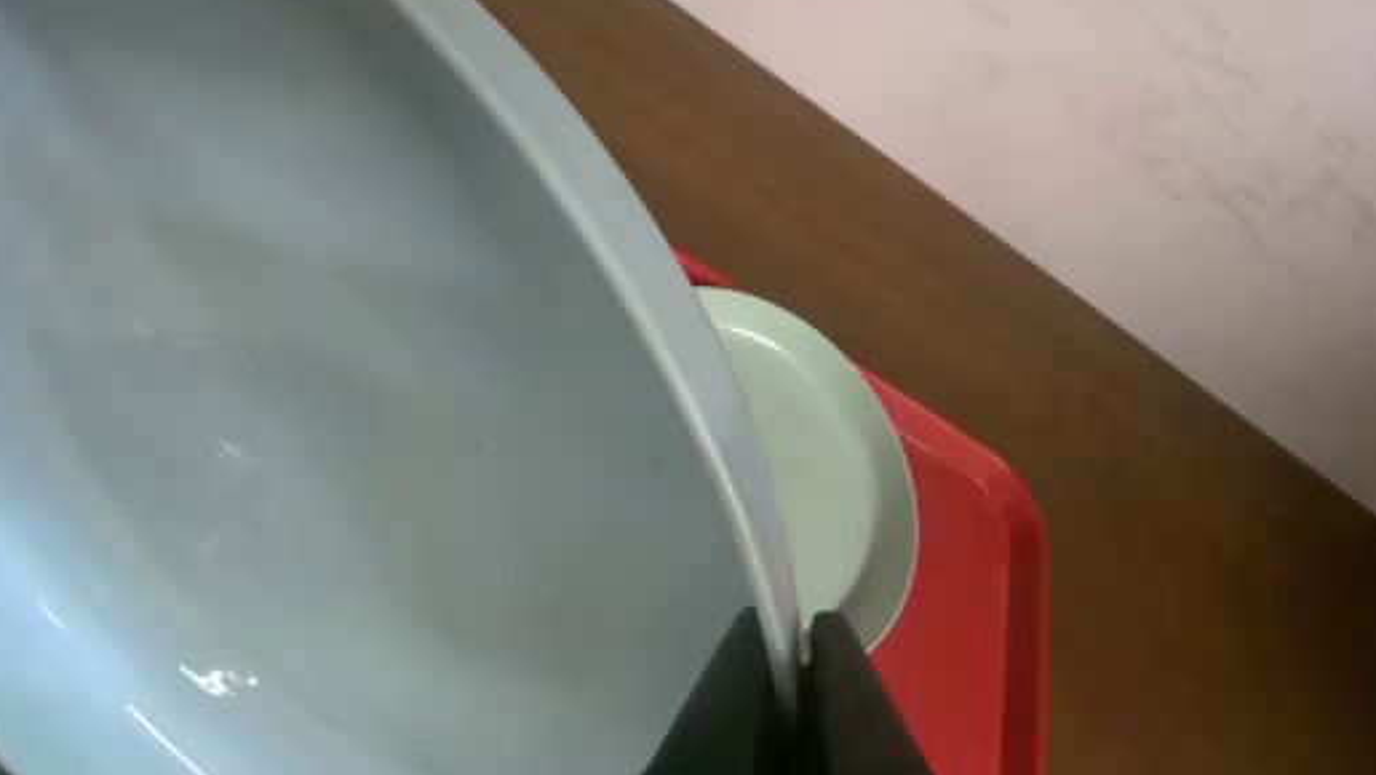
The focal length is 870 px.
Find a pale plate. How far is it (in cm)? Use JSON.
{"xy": [829, 434], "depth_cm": 45.5}
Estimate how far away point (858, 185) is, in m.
0.59
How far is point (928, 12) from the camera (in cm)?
54.6
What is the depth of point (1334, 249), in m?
0.63
